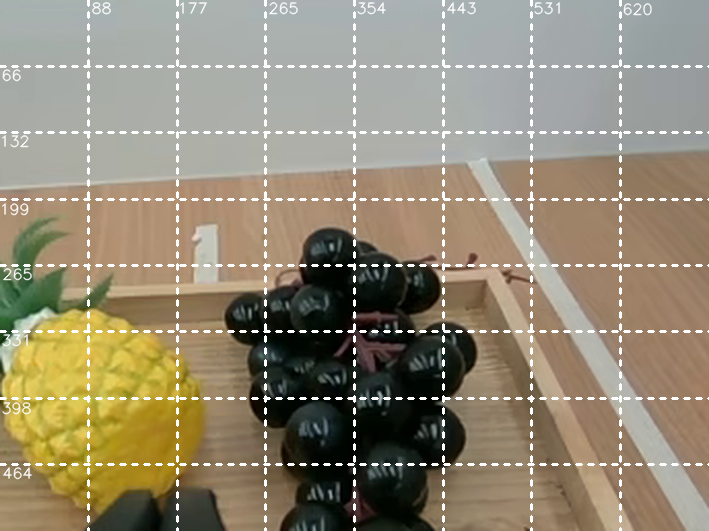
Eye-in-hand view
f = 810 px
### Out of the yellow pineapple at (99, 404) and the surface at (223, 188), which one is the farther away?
the surface at (223, 188)

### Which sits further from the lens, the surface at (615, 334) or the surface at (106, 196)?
the surface at (106, 196)

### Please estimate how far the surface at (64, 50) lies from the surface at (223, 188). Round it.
12 centimeters

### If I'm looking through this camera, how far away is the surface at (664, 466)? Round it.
30 centimeters

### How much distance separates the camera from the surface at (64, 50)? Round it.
42 centimeters

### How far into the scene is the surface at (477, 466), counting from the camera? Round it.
28 centimeters

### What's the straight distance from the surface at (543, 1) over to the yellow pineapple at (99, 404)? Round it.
34 centimeters

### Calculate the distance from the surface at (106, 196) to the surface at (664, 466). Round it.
32 centimeters

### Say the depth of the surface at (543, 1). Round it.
45 centimeters

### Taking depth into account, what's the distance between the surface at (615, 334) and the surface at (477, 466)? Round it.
11 centimeters

